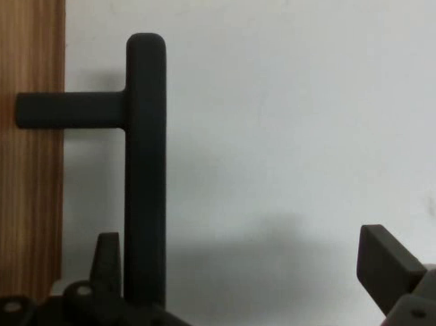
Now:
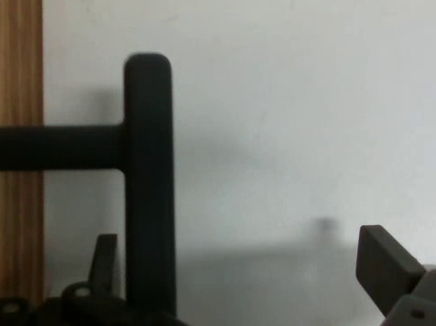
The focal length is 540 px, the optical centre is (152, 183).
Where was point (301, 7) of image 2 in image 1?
[298, 2]
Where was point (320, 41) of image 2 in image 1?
[314, 31]
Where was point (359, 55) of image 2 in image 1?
[347, 44]
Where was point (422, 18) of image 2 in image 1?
[401, 12]
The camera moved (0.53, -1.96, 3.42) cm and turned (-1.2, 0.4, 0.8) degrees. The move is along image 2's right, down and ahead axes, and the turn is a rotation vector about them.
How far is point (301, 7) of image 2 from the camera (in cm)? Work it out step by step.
Match in image 1: (298, 2)
Lens distortion: small
With the camera's turn undone = (298, 2) rotated by (1.2, -0.4, -0.8) degrees = (292, -12)
Parallax in y = -12 - 7 = -19 px
Pixels from centre = -12 - 183 = -195 px
Depth = (focal length * move down - pixels from centre * move ahead) / parallax = (540 * (-1.96) - (-195) * 3.42) / (-19) = (-1058.4 - (-666.9)) / (-19) = -391.5 / (-19) = 20.6 cm
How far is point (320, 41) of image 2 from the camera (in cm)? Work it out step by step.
Match in image 1: (314, 31)
Lens distortion: small
With the camera's turn undone = (314, 31) rotated by (1.2, -0.4, -0.8) degrees = (309, 17)
Parallax in y = 17 - 41 = -24 px
Pixels from centre = 17 - 183 = -166 px
Depth = (focal length * move down - pixels from centre * move ahead) / parallax = (540 * (-1.96) - (-166) * 3.42) / (-24) = (-1058.4 - (-567.72)) / (-24) = -490.68 / (-24) = 20.4 cm
